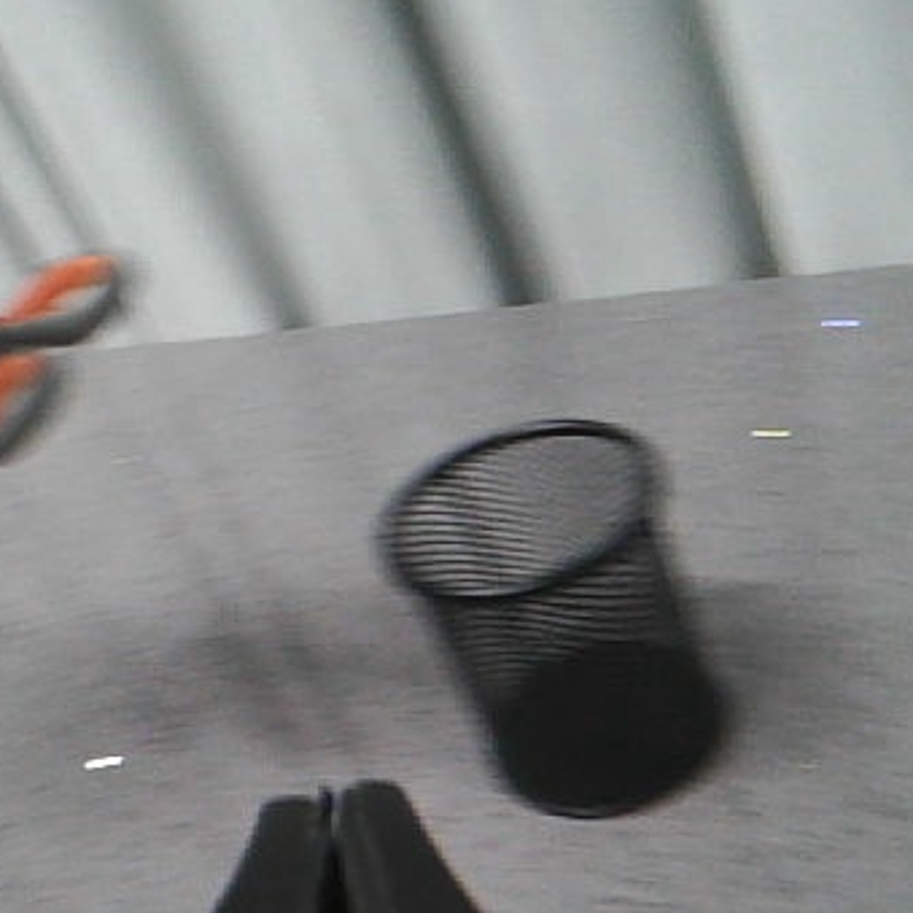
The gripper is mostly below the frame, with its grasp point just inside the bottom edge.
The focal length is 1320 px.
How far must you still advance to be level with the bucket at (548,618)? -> 23.5 cm.
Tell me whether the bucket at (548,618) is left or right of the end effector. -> Right.
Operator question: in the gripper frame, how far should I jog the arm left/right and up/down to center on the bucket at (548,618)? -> Right 6.2 cm and down 8.1 cm.
